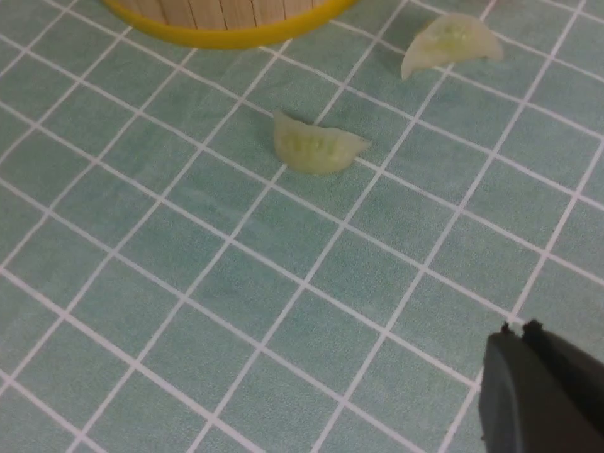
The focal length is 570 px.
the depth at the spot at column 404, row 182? 324 mm
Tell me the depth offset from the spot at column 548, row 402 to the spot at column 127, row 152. 258 mm
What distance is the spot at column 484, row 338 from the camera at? 284 mm
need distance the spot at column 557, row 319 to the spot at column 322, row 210 133 mm
